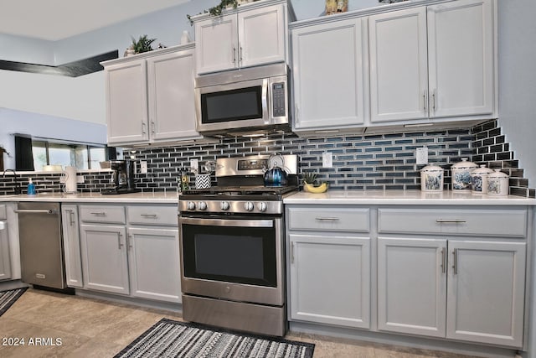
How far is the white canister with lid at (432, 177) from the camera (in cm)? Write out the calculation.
Endpoints: (432, 163), (432, 191)
Actual span ≈ 19.6 cm
Span in the image = 191 - 163 = 28 px
Focal length ≈ 280 px
Depth = focal length * actual span / span in the image = 280 * 19.6 / 28 = 196.0 cm
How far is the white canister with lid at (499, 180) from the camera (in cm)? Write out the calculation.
Endpoints: (497, 169), (497, 195)
Actual span ≈ 14.8 cm
Span in the image = 195 - 169 = 26 px
Depth = focal length * actual span / span in the image = 280 * 14.8 / 26 = 159.4 cm
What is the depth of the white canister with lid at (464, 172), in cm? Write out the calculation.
Endpoints: (463, 157), (463, 191)
Actual span ≈ 22.6 cm
Span in the image = 191 - 157 = 34 px
Depth = focal length * actual span / span in the image = 280 * 22.6 / 34 = 186.1 cm
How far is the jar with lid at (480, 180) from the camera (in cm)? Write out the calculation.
Endpoints: (482, 164), (482, 193)
Actual span ≈ 18.0 cm
Span in the image = 193 - 164 = 29 px
Depth = focal length * actual span / span in the image = 280 * 18.0 / 29 = 173.8 cm
